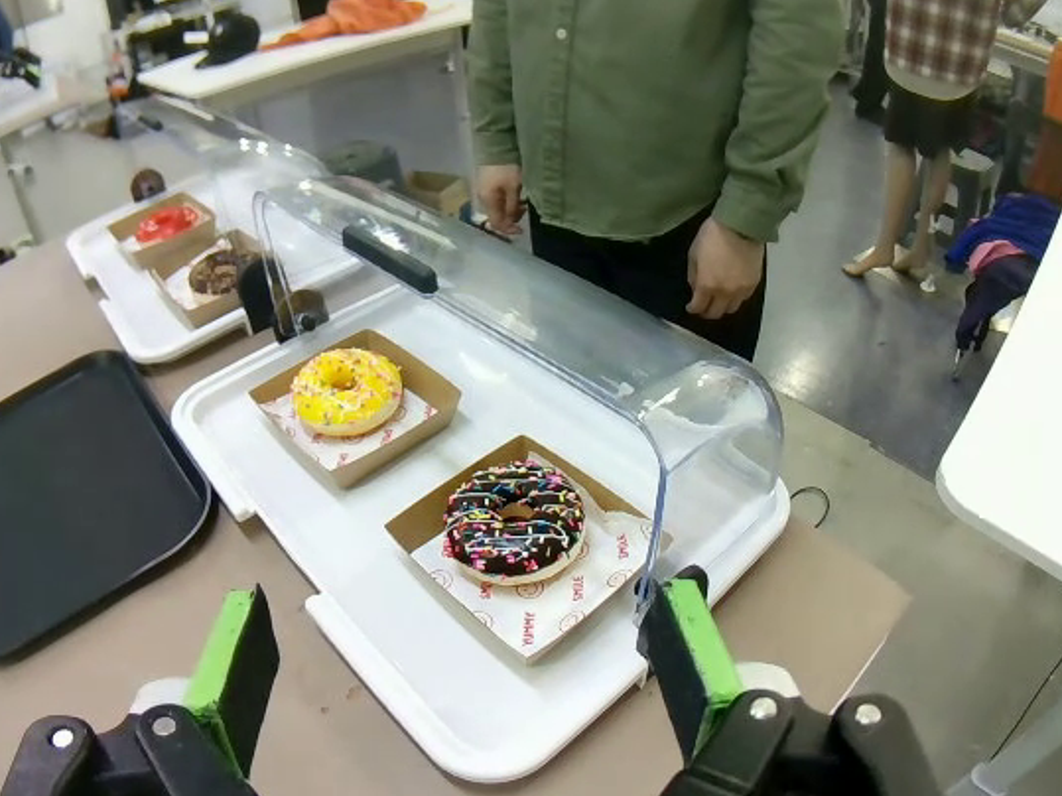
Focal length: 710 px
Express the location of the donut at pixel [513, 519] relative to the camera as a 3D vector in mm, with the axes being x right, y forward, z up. (4, 455, -93)
